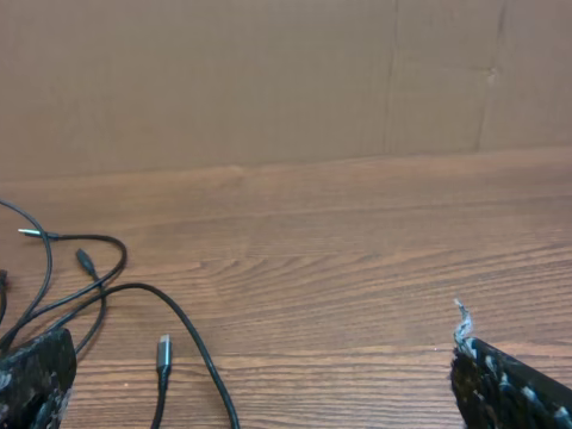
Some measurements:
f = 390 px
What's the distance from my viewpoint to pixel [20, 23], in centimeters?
Roughly 51.4 cm.

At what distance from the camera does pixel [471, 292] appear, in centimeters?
I'd say 34.7 cm.

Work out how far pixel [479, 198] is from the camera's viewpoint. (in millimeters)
489 mm from the camera.

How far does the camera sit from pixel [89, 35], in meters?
0.524 m from the camera.

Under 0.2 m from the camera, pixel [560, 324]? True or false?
False

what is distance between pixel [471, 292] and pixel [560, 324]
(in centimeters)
Close to 6.6 cm.

